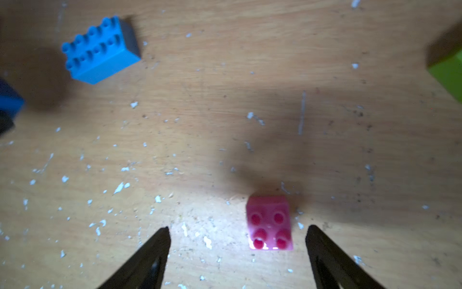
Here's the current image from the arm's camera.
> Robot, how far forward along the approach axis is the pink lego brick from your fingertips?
19 mm.
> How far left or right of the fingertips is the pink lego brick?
Right by 25 mm.
